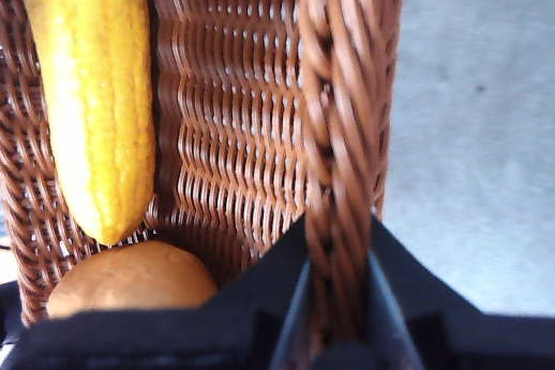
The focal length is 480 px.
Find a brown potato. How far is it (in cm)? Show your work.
Location: (131, 279)
Edges: (59, 282), (206, 271)
Apparent size = √((206 − 59)² + (282 − 271)²) = 147 px
Actual size ≈ 5.9 cm
Distance from the camera = focal length × actual size / apparent size = 480 × 5.9 / 147 = 19.3 cm
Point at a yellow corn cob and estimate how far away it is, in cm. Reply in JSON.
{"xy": [88, 68], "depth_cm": 18.8}
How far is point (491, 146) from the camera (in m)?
0.284
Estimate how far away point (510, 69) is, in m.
0.276
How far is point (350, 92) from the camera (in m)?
0.093
